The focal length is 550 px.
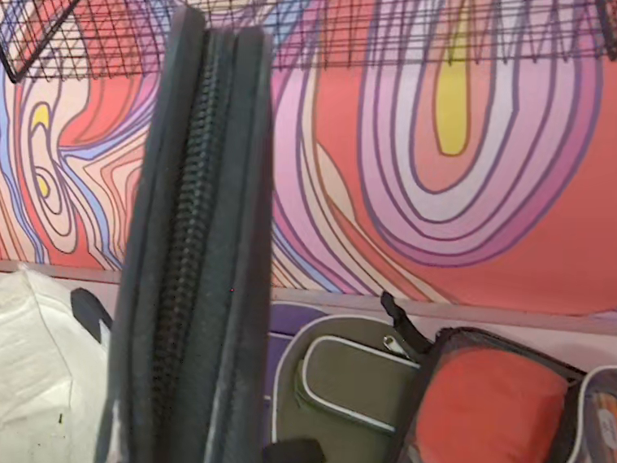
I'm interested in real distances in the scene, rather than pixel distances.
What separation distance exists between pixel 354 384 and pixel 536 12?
1.081 feet

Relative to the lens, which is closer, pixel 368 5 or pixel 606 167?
pixel 368 5

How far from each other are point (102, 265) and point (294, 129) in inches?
14.02

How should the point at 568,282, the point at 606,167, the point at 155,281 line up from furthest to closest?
the point at 568,282
the point at 606,167
the point at 155,281

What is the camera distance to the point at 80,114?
61.6 cm

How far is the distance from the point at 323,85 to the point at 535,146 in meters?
0.194

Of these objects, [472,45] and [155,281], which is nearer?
[155,281]

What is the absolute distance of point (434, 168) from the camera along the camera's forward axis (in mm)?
622

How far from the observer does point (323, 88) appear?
0.580 metres

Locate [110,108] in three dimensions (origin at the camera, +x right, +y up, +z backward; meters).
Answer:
(-0.226, 0.135, -0.610)

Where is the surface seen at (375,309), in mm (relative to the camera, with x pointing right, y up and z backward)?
(71, -90, -720)

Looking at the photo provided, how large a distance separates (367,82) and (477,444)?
12.61 inches

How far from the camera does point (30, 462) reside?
49.6 cm

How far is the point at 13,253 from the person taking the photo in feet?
2.569

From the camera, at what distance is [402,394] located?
0.590 metres

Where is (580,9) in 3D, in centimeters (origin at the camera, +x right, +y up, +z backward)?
(19.0, 15.4, -52.8)

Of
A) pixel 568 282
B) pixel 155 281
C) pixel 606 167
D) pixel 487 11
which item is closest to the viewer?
pixel 155 281

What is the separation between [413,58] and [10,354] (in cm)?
44.7

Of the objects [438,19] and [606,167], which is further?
[606,167]

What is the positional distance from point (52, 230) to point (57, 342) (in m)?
0.311

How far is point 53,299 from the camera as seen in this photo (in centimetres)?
44.0

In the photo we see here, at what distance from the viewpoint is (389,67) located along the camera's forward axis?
1.847 ft

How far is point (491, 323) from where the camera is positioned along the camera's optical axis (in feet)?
2.326
